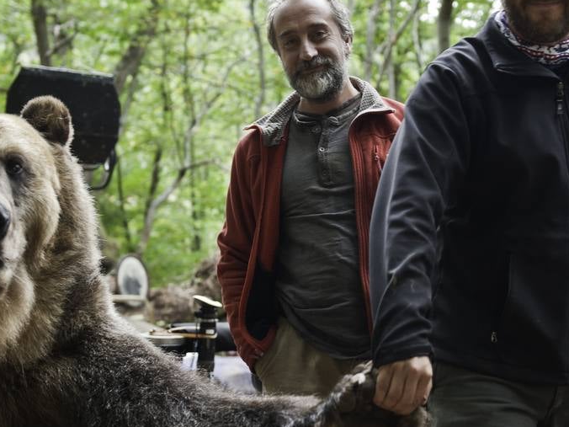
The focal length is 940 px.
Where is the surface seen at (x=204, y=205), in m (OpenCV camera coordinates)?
(-1.86, -0.18, 22.41)

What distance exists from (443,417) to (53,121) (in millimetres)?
1459

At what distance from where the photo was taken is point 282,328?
3.66 meters

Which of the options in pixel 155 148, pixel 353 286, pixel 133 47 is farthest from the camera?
pixel 155 148

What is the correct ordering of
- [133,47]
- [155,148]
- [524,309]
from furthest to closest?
[155,148]
[133,47]
[524,309]

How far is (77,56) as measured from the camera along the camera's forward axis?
66.5 ft

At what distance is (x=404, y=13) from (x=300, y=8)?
14645 mm

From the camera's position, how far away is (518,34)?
101 inches

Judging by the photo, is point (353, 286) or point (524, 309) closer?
point (524, 309)

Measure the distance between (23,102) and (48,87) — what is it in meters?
0.32

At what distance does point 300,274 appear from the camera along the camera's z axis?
3546mm

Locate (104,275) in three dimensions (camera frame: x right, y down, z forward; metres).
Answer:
(-0.54, 0.19, 2.92)

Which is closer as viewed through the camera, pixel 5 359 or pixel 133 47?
pixel 5 359

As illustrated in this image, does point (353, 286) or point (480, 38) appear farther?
point (353, 286)

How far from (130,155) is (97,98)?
16.4 m

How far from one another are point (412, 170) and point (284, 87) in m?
18.0

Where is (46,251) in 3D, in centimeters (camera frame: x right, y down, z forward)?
(-65, 10, 266)

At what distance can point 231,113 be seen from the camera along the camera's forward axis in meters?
20.6

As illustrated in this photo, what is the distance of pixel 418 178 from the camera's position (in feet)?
7.55

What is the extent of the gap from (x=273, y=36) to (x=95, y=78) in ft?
12.0

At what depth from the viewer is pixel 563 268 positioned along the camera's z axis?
237 cm

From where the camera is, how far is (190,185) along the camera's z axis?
23.3 meters

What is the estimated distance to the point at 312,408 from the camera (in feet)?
7.31
